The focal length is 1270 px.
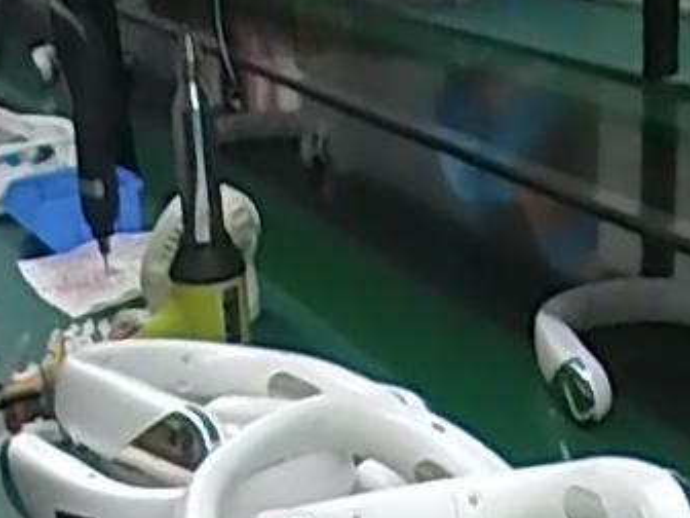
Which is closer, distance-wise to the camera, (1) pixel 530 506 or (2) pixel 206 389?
(1) pixel 530 506

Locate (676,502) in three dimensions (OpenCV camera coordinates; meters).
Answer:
(0.148, 0.109, 0.563)

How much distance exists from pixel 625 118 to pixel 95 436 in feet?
5.921

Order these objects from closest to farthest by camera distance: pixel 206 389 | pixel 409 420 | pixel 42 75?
1. pixel 409 420
2. pixel 206 389
3. pixel 42 75

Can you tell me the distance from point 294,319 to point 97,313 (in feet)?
0.680

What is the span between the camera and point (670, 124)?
208.2cm

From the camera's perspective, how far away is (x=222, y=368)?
3.119 ft

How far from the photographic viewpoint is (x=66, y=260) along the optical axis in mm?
1350

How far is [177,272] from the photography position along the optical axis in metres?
0.970

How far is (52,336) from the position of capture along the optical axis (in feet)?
3.860

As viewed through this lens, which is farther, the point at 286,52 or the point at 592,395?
the point at 286,52

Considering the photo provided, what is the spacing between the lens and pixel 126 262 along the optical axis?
4.376 ft

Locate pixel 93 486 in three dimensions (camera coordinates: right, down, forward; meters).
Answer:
(-0.146, 0.132, 0.750)

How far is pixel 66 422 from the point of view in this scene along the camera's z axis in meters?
0.808

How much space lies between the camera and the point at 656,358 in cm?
104.7

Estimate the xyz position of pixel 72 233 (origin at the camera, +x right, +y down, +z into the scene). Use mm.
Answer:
(-298, -28, 1417)

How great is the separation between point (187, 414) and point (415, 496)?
146 millimetres

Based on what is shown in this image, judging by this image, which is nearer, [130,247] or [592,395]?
[592,395]

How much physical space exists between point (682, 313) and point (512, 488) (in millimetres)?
494

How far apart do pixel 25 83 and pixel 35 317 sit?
860 millimetres

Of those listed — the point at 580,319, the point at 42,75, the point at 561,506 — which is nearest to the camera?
the point at 561,506

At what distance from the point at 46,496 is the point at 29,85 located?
4.489ft

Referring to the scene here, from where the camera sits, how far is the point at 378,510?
0.719 metres
